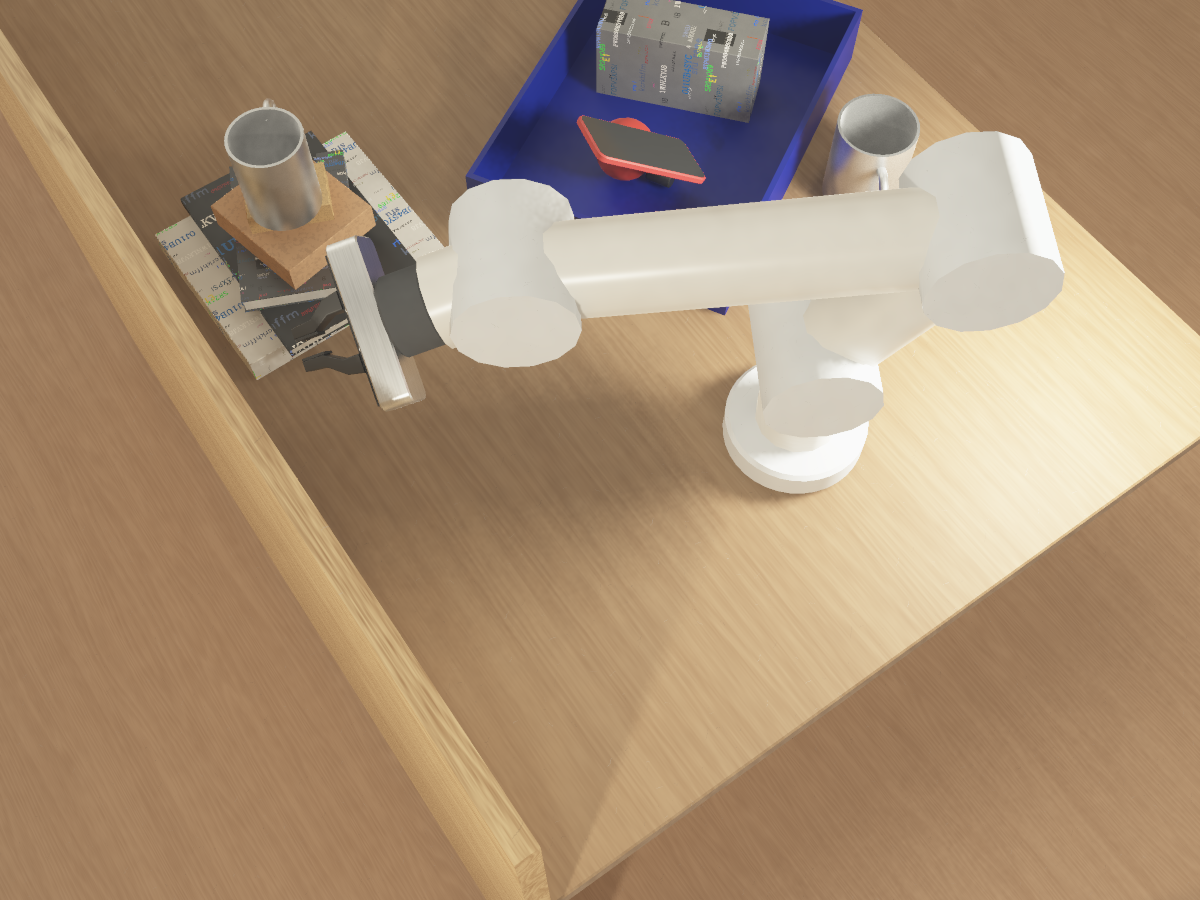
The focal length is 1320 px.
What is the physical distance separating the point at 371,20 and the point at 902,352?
0.753 m

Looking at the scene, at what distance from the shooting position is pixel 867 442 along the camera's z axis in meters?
1.319

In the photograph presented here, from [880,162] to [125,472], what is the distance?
1.417 metres

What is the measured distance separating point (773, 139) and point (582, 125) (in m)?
0.265

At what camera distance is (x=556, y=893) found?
111.7cm

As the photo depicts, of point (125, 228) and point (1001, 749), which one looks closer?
point (125, 228)

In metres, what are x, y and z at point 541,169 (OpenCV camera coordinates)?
(-0.066, -0.314, 1.476)

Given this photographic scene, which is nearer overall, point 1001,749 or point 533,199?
point 533,199

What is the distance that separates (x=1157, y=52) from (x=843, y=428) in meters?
1.879

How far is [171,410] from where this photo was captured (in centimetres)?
226.3

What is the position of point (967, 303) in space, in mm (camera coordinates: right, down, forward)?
(287, -114, 1028)

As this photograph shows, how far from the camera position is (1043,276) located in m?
1.001

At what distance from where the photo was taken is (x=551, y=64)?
1479 millimetres

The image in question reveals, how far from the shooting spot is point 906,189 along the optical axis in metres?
1.035

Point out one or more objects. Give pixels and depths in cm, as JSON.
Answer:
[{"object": "phone", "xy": [640, 150], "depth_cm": 136.6}]

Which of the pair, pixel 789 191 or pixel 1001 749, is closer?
pixel 789 191

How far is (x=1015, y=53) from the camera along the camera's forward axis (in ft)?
8.693

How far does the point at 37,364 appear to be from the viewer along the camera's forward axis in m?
2.305
